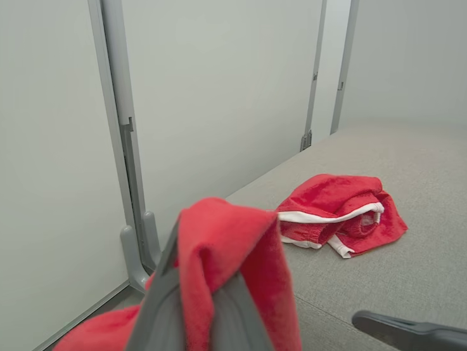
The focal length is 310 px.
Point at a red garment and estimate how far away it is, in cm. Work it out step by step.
Pixel: (339, 212)
Endpoints: (322, 174), (352, 255)
Size in the image = sqrt((352 - 322)**2 + (255 - 174)**2) = 86 px
Actual size ~ 13.8 cm
Distance from the camera = focal length * actual size / size in the image = 310 * 13.8 / 86 = 49.7 cm
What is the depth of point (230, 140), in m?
1.046
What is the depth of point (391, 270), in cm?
42.9
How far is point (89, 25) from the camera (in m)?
0.567
